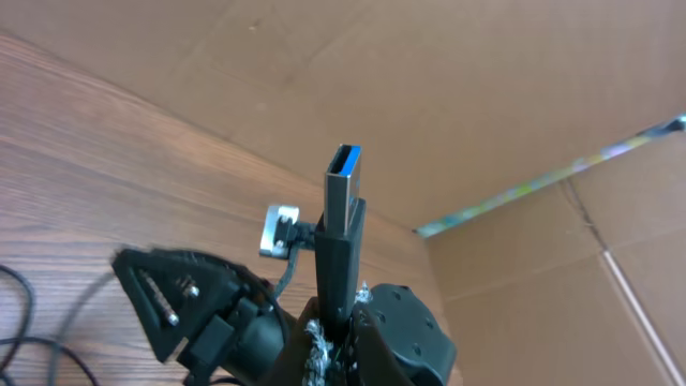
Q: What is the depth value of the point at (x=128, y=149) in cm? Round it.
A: 51
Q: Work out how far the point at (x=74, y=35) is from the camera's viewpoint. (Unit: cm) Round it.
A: 47
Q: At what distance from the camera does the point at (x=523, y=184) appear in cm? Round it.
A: 98
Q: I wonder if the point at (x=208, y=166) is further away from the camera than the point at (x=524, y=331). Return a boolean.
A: false
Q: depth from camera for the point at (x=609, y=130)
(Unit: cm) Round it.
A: 81
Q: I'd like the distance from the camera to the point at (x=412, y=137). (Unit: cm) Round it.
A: 75
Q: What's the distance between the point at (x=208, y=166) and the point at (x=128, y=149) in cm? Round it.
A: 13
